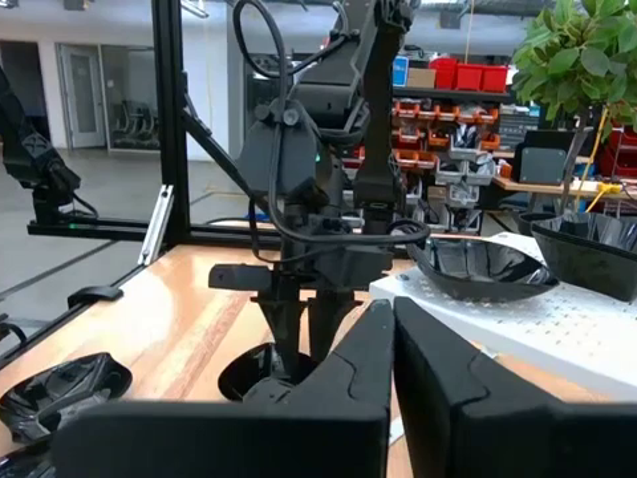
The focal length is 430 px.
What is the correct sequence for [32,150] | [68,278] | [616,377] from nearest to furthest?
[616,377], [32,150], [68,278]

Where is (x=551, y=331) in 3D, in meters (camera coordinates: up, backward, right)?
(-0.052, -0.232, 0.132)

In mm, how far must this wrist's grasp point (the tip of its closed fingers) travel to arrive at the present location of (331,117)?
293

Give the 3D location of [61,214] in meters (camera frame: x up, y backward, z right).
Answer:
(0.047, -0.842, -0.490)

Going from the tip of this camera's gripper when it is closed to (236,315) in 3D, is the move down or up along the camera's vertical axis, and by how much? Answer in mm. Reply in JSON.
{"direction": "down", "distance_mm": 76}

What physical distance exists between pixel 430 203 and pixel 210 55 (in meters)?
3.423

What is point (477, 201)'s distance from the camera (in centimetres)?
235.1

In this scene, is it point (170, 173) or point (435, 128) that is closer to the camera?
point (170, 173)

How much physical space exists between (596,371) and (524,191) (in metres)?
2.211

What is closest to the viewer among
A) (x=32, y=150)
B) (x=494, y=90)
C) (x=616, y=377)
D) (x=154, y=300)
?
(x=616, y=377)

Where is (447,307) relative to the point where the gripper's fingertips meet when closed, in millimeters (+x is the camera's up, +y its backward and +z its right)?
(-24, -154, 64)

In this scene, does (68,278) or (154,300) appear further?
(68,278)

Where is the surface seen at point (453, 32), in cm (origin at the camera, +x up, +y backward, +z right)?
(217.5, -438.7, 142.2)

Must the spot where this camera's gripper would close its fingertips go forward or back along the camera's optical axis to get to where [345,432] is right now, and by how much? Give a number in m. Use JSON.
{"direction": "back", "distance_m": 0.075}

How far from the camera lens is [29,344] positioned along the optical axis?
0.464 metres

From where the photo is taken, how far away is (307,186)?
12.92 inches

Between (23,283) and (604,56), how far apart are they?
3145 millimetres

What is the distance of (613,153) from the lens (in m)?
3.355

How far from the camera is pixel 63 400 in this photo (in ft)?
1.142

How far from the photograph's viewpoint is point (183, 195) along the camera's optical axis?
79.5cm

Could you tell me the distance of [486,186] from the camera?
238.4 centimetres

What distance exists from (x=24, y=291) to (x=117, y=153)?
2.570 metres

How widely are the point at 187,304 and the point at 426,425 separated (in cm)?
53.2

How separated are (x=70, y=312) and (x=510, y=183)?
2.158m

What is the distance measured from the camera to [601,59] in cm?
48.3

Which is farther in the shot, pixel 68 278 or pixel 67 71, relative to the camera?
pixel 67 71

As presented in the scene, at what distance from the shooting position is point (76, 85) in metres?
4.671
